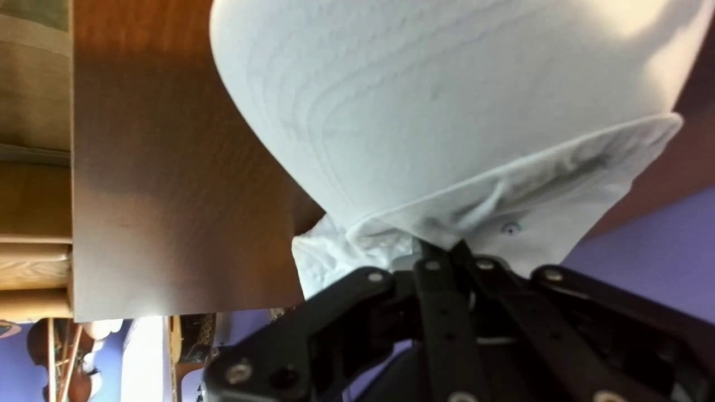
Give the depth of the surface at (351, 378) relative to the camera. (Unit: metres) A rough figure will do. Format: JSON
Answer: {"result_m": 0.1}
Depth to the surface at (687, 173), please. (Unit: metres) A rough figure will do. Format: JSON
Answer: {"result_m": 0.3}
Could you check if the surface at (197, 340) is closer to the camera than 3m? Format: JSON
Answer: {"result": true}
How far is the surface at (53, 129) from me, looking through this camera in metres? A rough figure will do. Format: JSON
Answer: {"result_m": 2.1}
